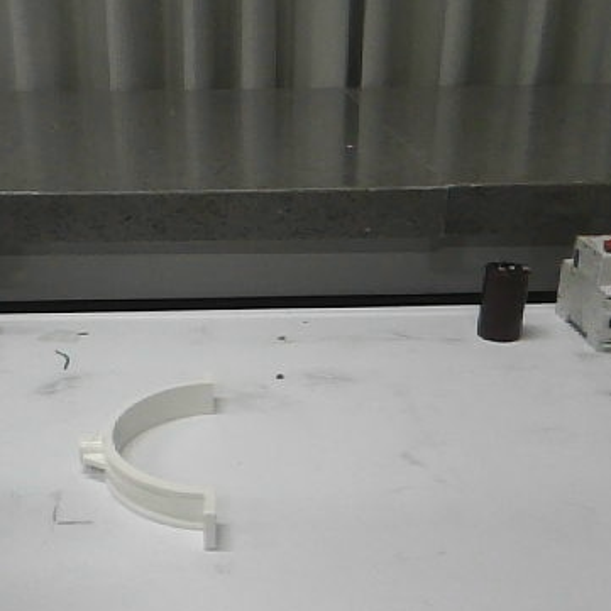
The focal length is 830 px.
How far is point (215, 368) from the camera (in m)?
0.567
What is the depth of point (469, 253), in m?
0.653
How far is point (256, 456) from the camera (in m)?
0.460
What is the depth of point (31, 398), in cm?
52.5
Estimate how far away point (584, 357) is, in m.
0.571
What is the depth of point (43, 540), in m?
0.391
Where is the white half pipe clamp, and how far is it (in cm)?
(159, 501), 39.9 cm
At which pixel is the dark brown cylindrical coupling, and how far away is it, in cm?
(503, 302), 57.7 cm
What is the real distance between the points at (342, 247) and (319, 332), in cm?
7.7
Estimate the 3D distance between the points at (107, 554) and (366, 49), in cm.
102.1
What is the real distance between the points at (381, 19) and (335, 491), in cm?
95.5
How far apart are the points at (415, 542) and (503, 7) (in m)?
1.105
